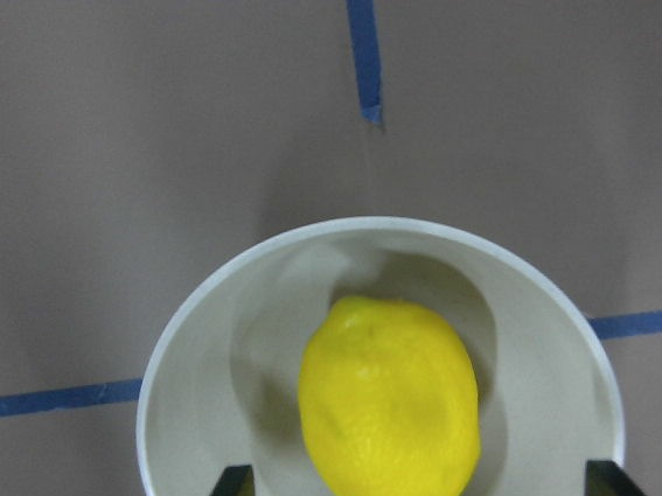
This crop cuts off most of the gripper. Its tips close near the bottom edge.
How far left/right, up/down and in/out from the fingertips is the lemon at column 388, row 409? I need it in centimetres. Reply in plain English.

To touch the lemon at column 388, row 409, the robot must shift its gripper 0.8 cm to the left, 1.1 cm up and 2.5 cm forward.

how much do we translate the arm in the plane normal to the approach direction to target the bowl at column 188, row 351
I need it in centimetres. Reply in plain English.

The horizontal and vertical correction to target the bowl at column 188, row 351 is 7.3 cm to the left and 3.2 cm up.

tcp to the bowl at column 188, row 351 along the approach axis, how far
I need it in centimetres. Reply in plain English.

Counting only the direction the gripper points, the bowl at column 188, row 351 is ahead of the jaw tips by 1.9 cm.

